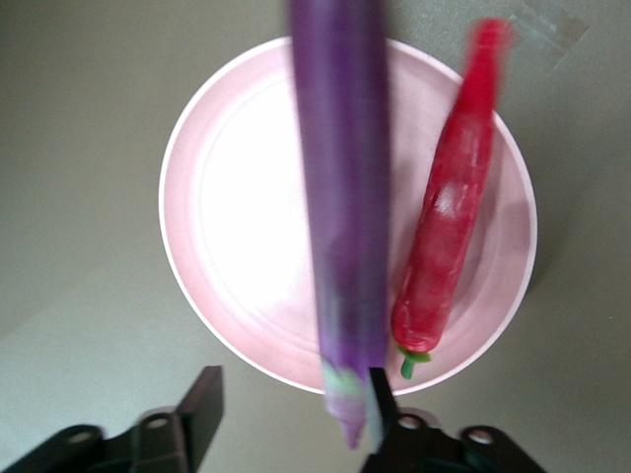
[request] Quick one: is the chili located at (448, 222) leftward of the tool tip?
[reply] No
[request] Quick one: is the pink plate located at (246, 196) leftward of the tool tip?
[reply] Yes
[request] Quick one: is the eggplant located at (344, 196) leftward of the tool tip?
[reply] No
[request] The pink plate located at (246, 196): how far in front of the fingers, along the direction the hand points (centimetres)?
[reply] That'd be 6.4 cm.
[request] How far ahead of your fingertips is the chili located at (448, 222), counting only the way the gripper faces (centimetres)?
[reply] Something like 1.6 cm.
